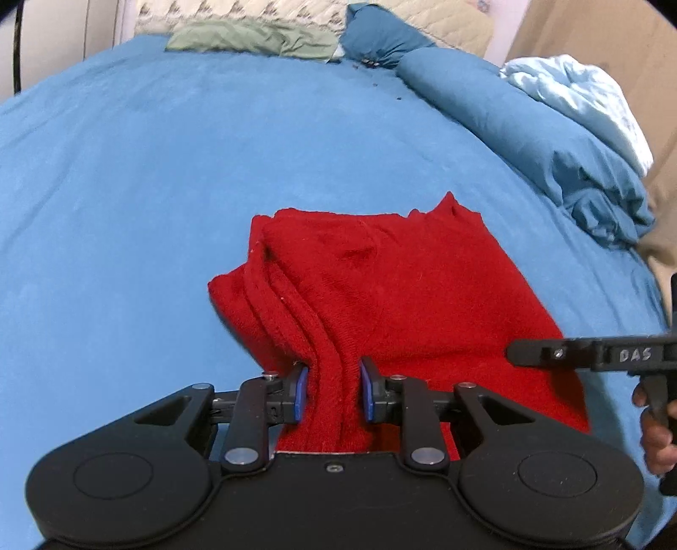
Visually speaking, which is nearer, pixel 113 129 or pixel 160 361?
pixel 160 361

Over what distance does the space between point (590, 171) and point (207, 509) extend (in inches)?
26.93

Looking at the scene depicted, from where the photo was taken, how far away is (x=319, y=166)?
332 mm

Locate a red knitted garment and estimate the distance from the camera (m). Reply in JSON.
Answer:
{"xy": [402, 288], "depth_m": 0.195}

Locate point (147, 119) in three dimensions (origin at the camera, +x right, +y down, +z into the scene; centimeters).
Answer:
(-26.3, -24.6, 33.2)

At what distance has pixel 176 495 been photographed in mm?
45

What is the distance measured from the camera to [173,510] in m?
0.041

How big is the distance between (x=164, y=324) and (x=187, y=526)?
14.6cm

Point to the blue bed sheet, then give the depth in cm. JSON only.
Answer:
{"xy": [169, 169], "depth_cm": 26.2}

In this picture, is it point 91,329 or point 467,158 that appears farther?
point 467,158

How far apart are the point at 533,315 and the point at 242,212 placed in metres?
0.241

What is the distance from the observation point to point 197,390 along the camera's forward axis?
0.094 metres

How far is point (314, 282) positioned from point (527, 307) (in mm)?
155

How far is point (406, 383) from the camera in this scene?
10.4 centimetres

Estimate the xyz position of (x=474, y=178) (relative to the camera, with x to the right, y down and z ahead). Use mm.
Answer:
(221, -187, 444)

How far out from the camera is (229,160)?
0.296m

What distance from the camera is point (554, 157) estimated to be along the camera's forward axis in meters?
0.426

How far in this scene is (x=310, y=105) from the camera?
0.492 m

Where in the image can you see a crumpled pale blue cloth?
(583, 97)

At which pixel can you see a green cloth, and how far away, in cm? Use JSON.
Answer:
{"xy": [253, 40], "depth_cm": 79.7}
